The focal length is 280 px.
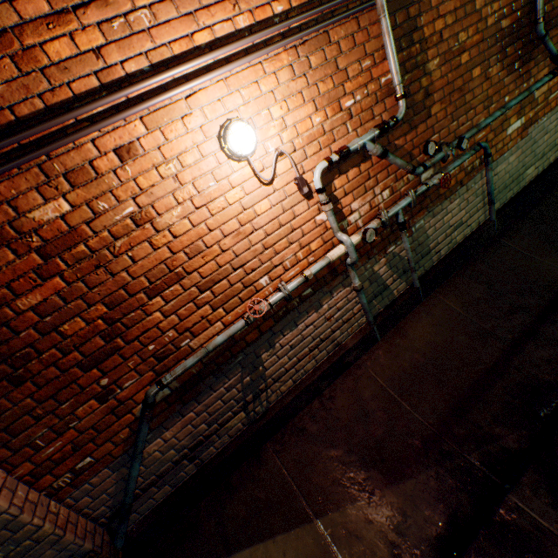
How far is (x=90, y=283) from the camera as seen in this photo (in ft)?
5.94

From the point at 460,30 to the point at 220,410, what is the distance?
426 centimetres

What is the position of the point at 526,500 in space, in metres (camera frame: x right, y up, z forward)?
(1.78, -1.60, 2.01)

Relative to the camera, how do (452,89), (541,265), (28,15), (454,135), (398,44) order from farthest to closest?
(541,265)
(454,135)
(452,89)
(398,44)
(28,15)

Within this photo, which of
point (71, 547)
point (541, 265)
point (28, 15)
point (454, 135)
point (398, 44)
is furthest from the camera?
point (541, 265)

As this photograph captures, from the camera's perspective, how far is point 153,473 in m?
2.37

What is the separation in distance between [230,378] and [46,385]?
1.29 metres

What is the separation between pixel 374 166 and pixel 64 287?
8.72ft

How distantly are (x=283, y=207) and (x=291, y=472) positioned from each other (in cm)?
237

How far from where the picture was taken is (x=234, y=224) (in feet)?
7.05

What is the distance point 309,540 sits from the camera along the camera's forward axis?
222cm

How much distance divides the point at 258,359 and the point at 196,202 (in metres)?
1.47

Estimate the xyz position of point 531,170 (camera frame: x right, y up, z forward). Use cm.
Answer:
(354, 152, 391)

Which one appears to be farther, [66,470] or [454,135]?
[454,135]

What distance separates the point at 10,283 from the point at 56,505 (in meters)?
1.67

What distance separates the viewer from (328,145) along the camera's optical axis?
235cm

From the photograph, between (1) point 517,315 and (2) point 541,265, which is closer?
(1) point 517,315

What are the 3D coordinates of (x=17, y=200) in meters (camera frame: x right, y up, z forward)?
(-1.46, 0.44, 1.55)

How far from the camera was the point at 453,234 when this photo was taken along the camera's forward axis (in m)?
3.45

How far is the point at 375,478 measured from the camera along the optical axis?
2.37m

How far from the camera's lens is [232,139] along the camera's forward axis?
6.24ft

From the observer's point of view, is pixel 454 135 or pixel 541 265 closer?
pixel 454 135

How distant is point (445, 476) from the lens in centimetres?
221
